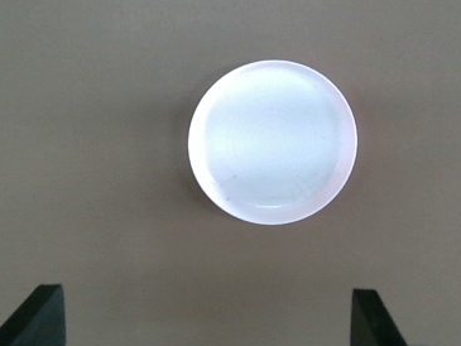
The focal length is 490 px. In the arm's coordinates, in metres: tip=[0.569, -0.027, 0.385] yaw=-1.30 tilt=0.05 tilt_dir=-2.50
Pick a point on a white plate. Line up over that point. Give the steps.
White plate: pixel (273, 126)
Spot straight below the gripper: (225, 120)
Offset right in the image ≈ 0.054 m
Offset up in the image ≈ -0.009 m
Image right, in the arm's axes = (cos(yaw), sin(yaw)) = (cos(-1.30), sin(-1.30)) = (0.267, -0.964)
Image up, in the arm's axes = (-sin(yaw), cos(yaw)) = (0.964, 0.267)
Move = offset right · image right + offset up · image up = 0.054 · (0.267, -0.964) + (-0.009) · (0.964, 0.267) = (0.006, -0.054) m
New position = tip + move = (0.569, -0.027) + (0.006, -0.054) = (0.575, -0.081) m
Length of the move = √(0.006² + (-0.054)²) = 0.054 m
Lined up to begin with (within 0.02 m)? 0.054 ≥ 0.02, so no
